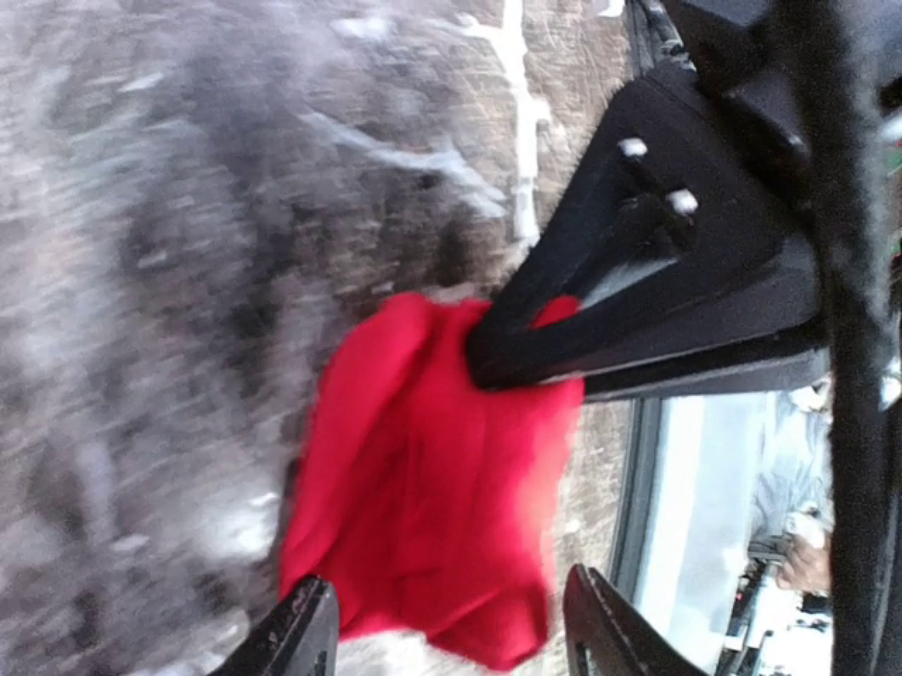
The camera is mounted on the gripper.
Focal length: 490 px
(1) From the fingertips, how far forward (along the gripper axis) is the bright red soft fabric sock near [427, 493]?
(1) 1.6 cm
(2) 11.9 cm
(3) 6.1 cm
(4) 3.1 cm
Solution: 1
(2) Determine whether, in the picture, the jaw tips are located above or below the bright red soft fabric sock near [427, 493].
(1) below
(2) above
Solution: 1
